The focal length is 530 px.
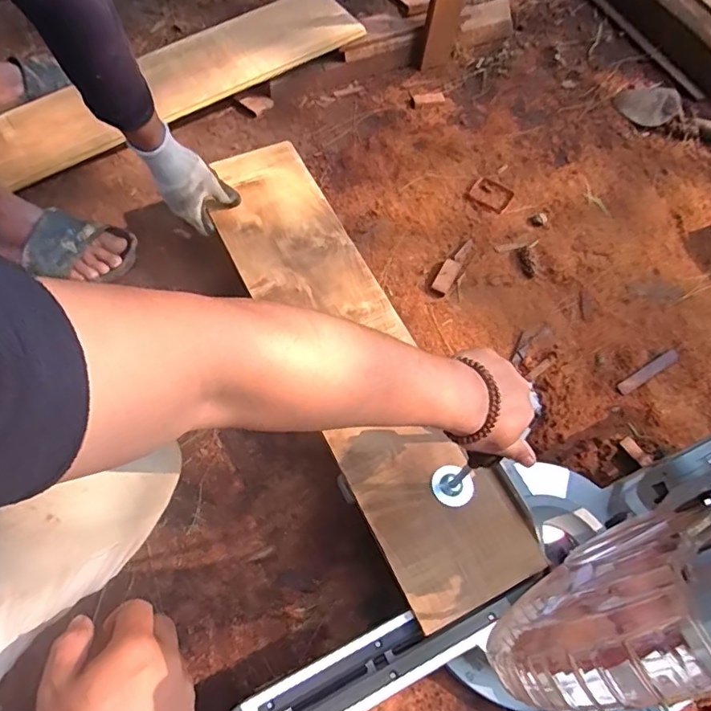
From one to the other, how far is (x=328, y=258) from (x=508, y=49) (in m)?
0.83

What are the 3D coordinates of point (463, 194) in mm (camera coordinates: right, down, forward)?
(200, -298, 1036)

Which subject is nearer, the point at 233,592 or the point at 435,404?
the point at 435,404

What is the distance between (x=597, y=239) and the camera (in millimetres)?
1023

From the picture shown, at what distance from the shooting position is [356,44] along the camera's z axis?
3.694ft

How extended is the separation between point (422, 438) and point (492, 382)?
0.26 meters

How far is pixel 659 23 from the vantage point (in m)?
1.40

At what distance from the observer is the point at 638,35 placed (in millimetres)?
1400

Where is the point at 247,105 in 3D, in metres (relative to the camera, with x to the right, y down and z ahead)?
(-0.215, -0.487, 1.076)

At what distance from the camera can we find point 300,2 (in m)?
1.16

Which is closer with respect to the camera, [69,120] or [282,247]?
[282,247]

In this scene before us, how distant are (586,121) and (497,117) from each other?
20.1 centimetres

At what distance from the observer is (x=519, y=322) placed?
0.91 m

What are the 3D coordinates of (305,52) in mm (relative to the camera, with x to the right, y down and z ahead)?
(-98, -578, 1066)

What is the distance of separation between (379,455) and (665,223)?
790mm

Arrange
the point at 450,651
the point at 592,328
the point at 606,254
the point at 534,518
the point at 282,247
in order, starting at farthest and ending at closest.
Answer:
1. the point at 606,254
2. the point at 592,328
3. the point at 282,247
4. the point at 534,518
5. the point at 450,651

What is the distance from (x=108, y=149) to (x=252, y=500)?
670 mm

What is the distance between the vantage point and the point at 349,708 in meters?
0.55

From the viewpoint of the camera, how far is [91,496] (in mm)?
370

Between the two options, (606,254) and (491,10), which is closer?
(606,254)

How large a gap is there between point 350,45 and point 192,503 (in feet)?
3.10

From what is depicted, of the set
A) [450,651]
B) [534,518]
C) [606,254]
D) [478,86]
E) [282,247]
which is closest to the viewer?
[450,651]

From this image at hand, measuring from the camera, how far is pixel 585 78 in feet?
4.23
